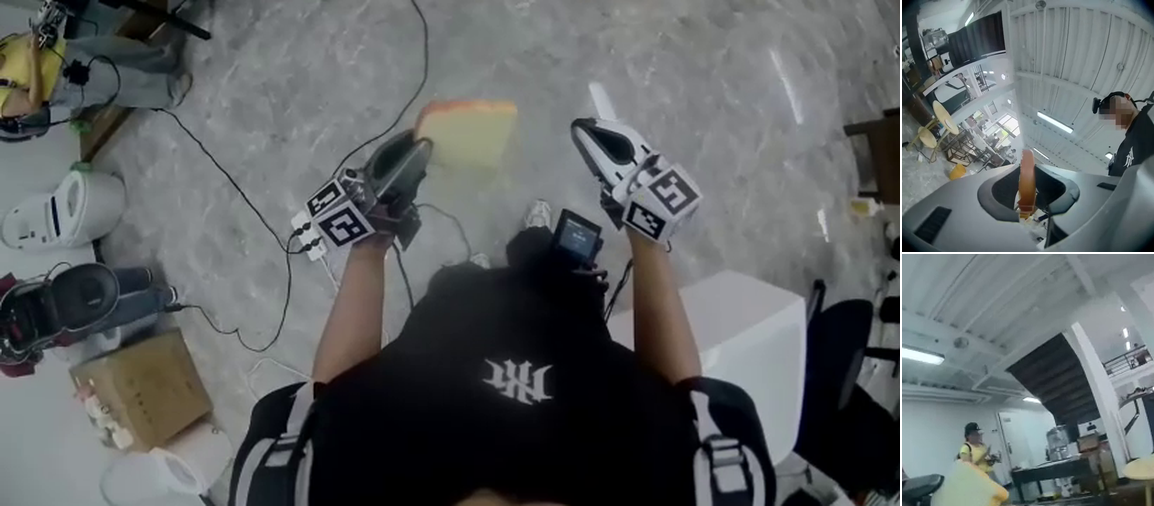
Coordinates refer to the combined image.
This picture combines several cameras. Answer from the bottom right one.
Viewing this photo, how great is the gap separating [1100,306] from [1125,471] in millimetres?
2104

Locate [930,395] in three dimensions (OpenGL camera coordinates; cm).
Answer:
(-194.9, -23.4, -305.2)

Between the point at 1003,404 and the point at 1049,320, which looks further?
the point at 1003,404

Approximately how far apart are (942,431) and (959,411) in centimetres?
66.5

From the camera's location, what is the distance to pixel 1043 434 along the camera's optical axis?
18.176 feet

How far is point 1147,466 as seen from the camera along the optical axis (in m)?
0.915

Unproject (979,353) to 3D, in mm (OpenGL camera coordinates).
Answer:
(-839, 480, -2925)

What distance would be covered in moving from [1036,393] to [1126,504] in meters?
2.762

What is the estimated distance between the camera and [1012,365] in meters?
3.325

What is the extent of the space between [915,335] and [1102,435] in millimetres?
3133

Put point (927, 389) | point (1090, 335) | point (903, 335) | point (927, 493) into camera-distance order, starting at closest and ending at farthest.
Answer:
point (927, 493)
point (903, 335)
point (927, 389)
point (1090, 335)

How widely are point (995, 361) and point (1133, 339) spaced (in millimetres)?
6943

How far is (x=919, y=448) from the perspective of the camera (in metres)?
2.524

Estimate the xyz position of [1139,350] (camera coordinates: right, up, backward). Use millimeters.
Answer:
(4861, 1512, -6812)

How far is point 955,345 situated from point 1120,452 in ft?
7.999

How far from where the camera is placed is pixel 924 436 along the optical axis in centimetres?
272.8

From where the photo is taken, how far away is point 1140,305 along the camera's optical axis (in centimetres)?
179.0

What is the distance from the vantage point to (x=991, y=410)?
4344 millimetres

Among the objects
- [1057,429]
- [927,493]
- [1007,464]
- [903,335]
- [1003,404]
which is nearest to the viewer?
[927,493]

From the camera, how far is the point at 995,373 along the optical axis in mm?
3210

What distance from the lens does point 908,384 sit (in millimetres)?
2631

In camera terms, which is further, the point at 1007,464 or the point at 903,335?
the point at 1007,464

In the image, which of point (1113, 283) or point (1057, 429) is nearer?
point (1113, 283)
